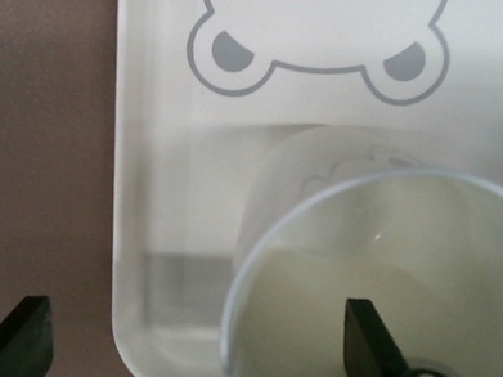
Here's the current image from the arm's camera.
- Which side edge of the image, left or right, would the cup reach if pushed sideways along the longest route out?
- left
- Would pulling the cup to the left bring it closer to the centre of the photo?
- yes
